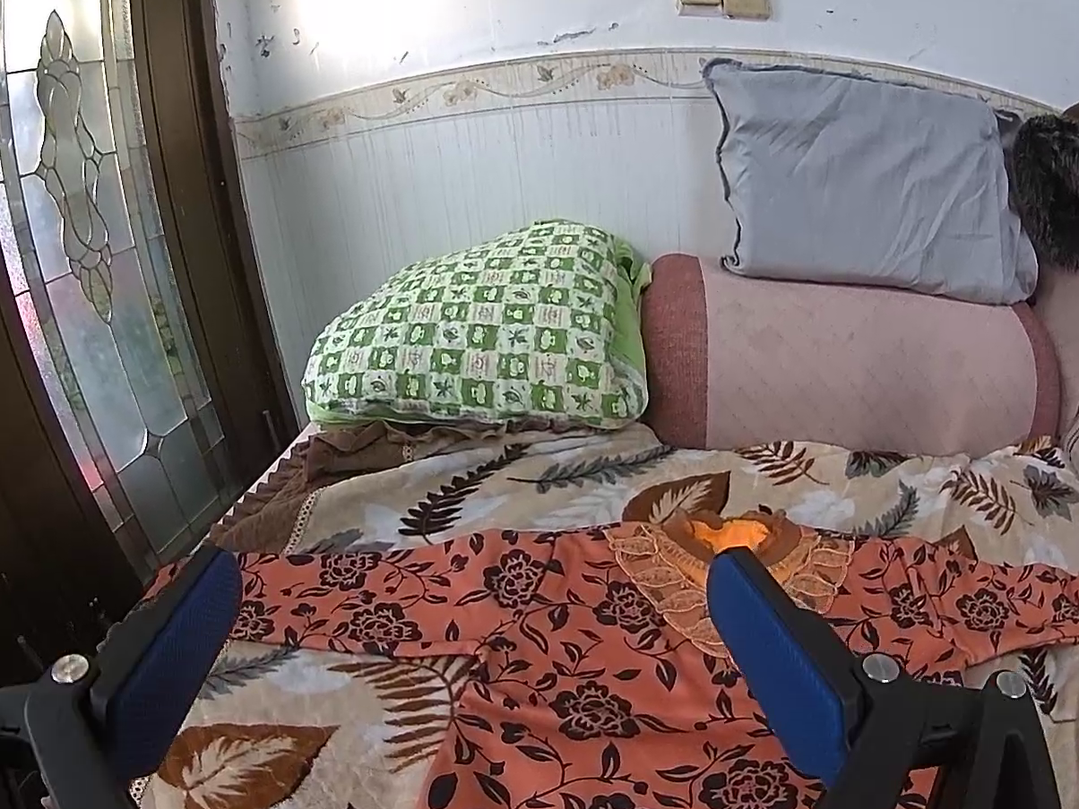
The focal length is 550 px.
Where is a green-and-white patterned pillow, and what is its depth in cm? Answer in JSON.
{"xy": [520, 323], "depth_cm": 77.1}
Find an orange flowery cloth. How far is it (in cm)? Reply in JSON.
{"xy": [609, 777], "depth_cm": 32.6}
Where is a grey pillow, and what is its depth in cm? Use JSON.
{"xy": [858, 182], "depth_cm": 68.6}
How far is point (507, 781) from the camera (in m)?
0.336
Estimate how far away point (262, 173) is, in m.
1.165
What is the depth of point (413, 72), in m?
0.980
